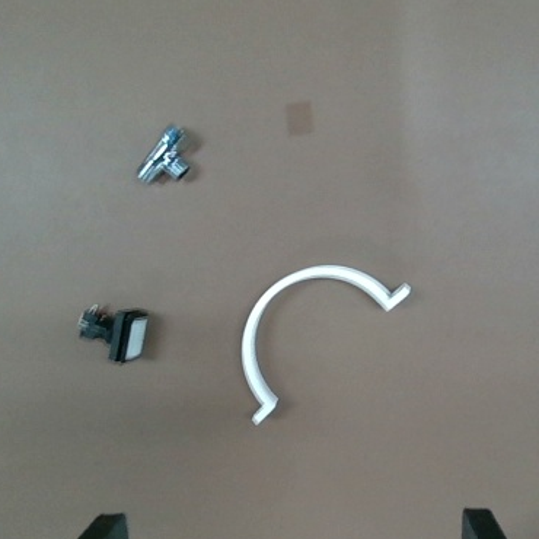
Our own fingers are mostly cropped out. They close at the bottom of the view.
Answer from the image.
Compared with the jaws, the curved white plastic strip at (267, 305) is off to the left.
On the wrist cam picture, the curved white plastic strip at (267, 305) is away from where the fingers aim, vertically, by 3.1 cm up.
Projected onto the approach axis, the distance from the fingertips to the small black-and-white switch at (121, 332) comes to 37.5 cm.
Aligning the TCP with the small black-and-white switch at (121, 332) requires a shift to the left.
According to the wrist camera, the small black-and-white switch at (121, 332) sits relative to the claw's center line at 0.7 cm up.
